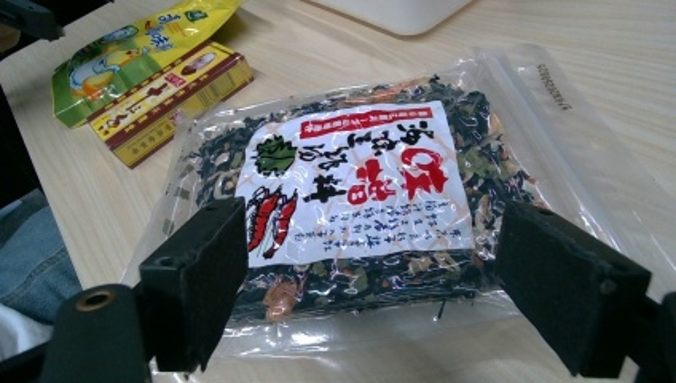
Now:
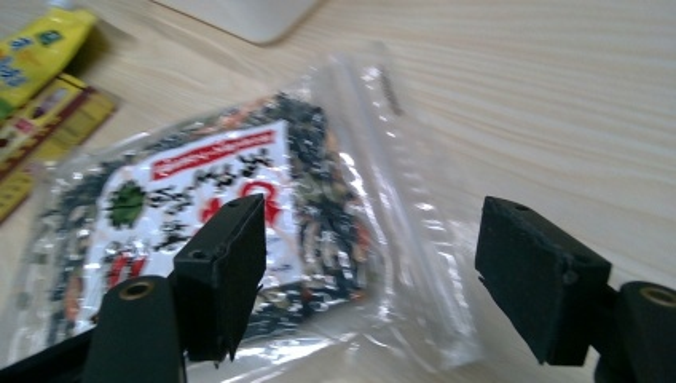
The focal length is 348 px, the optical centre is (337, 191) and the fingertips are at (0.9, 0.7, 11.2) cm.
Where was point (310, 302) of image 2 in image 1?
[483, 269]
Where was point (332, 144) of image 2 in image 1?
[498, 126]
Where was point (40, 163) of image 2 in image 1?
[183, 113]
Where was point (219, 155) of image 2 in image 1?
[372, 123]
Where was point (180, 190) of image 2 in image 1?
[332, 149]
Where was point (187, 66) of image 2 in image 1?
[325, 49]
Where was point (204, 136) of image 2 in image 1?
[355, 105]
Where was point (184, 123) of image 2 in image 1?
[332, 93]
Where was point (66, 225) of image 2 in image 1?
[207, 169]
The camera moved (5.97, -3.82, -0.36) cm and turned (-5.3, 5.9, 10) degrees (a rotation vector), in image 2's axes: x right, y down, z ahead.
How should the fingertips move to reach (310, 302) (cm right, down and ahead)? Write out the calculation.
In image 1: (483, 269)
Lens distortion: small
With the camera's turn undone = (483, 269) rotated by (5.3, -5.9, -10) degrees = (449, 212)
Disparity in x = 449 - 310 = 139 px
Pixels from centre = 449 - 337 = 112 px
Depth = (focal length * move right - pixels from centre * move ahead) / disparity = (348 * 5.97 - 112 * (-0.36)) / 139 = (2077.56 - (-40.32)) / 139 = 2117.88 / 139 = 15.2 cm
Right of the camera = (x - centre x) * depth / focal length = (310 - 337) * 15.2 / 348 = -1.2 cm
Down from the camera = (y - centre y) * depth / focal length = (302 - 191) * 15.2 / 348 = 4.8 cm
From the fingertips = (right, down, depth) - fingertips = (-1.2, 4.8, 15.2) - (0.9, 0.7, 11.2) = (-2.1, 4.1, 4.0) cm
Between the fingers? no
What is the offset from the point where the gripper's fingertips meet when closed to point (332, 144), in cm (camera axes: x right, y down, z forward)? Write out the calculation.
In image 1: (498, 126)
Lens distortion: small
With the camera's turn undone = (498, 126) rotated by (5.3, -5.9, -10) degrees = (444, 72)
Disparity in x = 444 - 332 = 112 px
Pixels from centre = 444 - 337 = 107 px
Depth = (focal length * move right - pixels from centre * move ahead) / disparity = (348 * 5.97 - 107 * (-0.36)) / 112 = (2077.56 - (-38.52)) / 112 = 2116.08 / 112 = 18.9 cm
Right of the camera = (x - centre x) * depth / focal length = (332 - 337) * 18.9 / 348 = -0.3 cm
Down from the camera = (y - centre y) * depth / focal length = (144 - 191) * 18.9 / 348 = -2.6 cm
From the fingertips = (right, down, depth) - fingertips = (-0.3, -2.6, 18.9) - (0.9, 0.7, 11.2) = (-1.2, -3.3, 7.7) cm
Between the fingers? no
